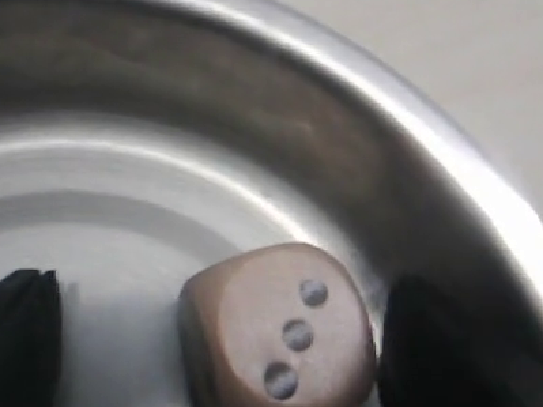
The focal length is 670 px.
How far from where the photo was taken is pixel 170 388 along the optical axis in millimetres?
138

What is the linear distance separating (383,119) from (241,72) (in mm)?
30

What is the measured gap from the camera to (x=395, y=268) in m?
0.137

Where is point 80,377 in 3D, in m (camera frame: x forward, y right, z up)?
(0.135, -0.038, -0.035)

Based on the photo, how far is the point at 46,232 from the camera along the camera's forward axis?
0.144 meters

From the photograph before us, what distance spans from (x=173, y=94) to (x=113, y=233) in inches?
1.31

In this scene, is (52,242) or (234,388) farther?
(52,242)

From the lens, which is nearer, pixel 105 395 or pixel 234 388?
pixel 234 388

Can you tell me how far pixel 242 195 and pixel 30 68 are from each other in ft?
0.172

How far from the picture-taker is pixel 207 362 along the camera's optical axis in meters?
0.115

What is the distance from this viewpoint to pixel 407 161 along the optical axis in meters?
0.124

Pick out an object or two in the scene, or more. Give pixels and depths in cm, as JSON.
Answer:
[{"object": "steel bowl", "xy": [451, 165], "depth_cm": 11.9}, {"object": "pale beige die", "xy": [281, 343], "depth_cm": 11.2}]

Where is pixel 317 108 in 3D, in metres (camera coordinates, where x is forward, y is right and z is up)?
(0.130, 0.009, 0.019)

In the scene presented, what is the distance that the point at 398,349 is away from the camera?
0.112m

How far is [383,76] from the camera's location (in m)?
0.123

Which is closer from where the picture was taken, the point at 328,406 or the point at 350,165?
the point at 328,406

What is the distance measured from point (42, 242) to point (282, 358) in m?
0.062

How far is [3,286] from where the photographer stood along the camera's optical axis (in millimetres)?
104
